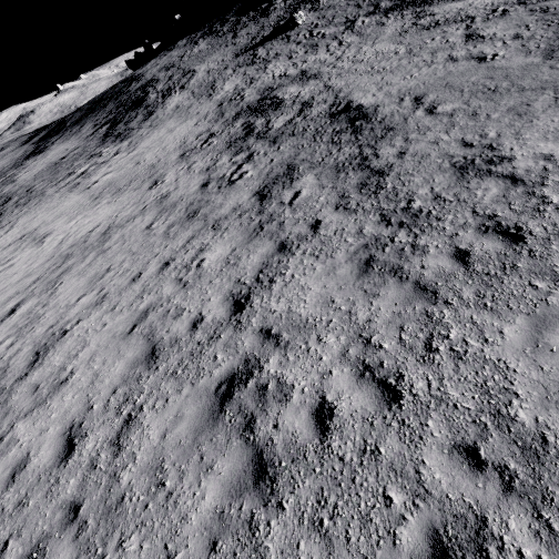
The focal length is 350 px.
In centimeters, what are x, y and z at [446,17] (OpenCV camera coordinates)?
(1068, -1663, 2267)

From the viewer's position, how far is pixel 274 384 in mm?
5984

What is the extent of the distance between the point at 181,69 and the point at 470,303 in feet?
169

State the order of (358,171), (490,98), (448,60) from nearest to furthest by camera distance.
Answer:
(358,171)
(490,98)
(448,60)

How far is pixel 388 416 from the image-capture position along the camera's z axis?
477 cm

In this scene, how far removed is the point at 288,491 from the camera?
449 centimetres

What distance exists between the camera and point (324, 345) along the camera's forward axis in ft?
20.5

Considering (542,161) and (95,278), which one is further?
(95,278)

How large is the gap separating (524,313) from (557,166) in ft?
15.8

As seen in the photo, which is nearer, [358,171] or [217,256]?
[217,256]

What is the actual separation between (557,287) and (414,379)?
2.80 metres

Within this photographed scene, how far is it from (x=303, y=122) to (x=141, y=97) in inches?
1420

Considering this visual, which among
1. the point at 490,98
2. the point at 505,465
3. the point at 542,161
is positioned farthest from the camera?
the point at 490,98

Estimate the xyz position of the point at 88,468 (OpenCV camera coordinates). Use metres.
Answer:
(-3.21, 3.21, 6.10)

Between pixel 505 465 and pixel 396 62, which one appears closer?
pixel 505 465

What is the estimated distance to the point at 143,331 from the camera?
880 centimetres

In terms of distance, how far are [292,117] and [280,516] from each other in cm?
1925

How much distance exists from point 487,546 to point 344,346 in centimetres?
328

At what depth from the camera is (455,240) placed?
23.5 feet

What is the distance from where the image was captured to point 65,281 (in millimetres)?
13235

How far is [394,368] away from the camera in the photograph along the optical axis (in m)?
5.33

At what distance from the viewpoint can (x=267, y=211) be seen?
38.2 ft

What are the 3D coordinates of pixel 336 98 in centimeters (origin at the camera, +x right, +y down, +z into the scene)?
(307, -950, 1900)
